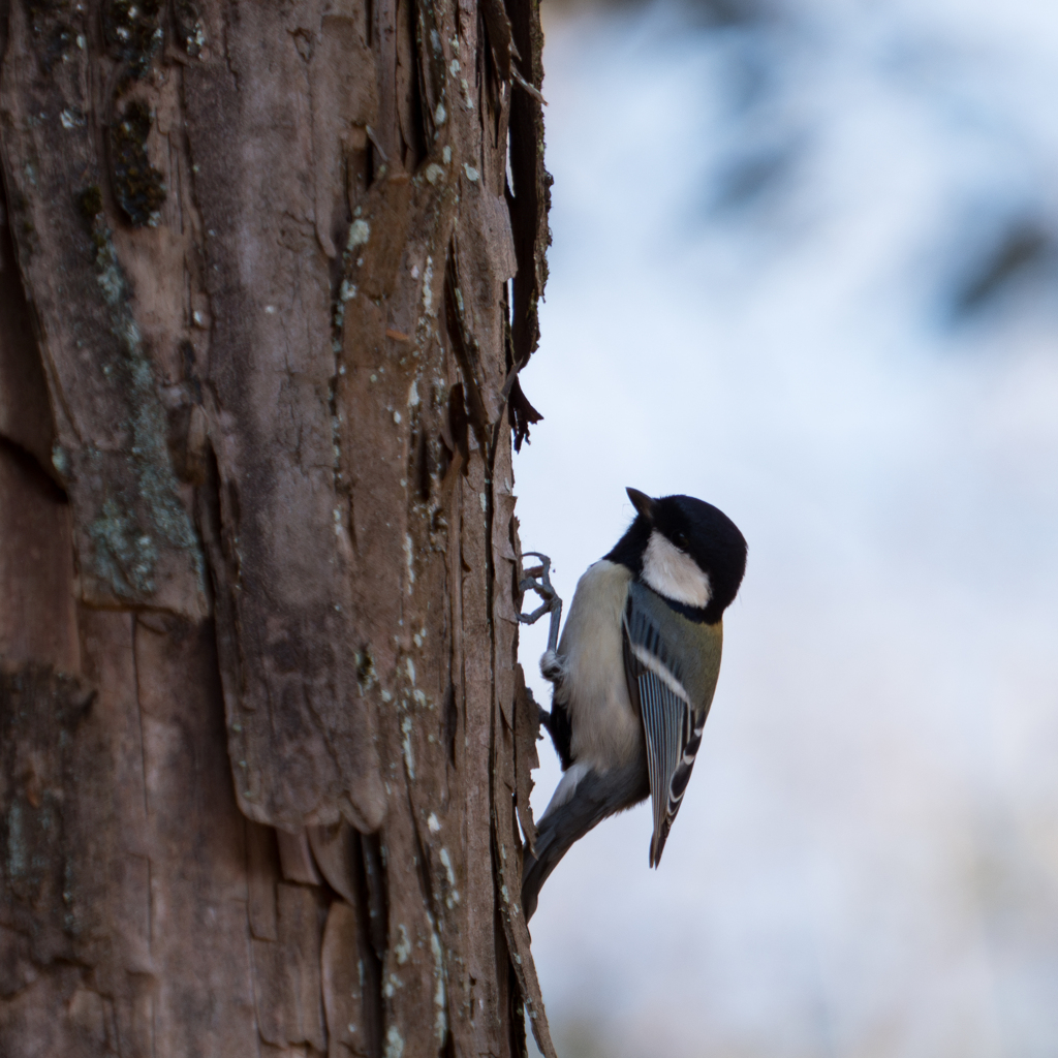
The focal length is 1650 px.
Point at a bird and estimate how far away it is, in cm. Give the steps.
Pixel: (632, 672)
Edges: (528, 920), (693, 497)
Size in the image = √((693 - 528)² + (920 - 497)²) = 454 px
Physical size ≈ 11.9 cm
Depth = focal length · physical size / size in the image = 1650 · 11.9 / 454 = 43.2 cm
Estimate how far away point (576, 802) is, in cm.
40.4
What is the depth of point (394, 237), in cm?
25.3
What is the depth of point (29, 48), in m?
0.238
